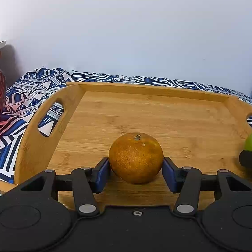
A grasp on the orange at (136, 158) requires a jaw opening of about 4.8 centimeters.
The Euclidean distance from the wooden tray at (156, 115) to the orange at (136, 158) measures 14.5 centimeters.
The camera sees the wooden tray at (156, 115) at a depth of 26.9 centimeters.
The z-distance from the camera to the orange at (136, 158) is 13.3 centimeters.
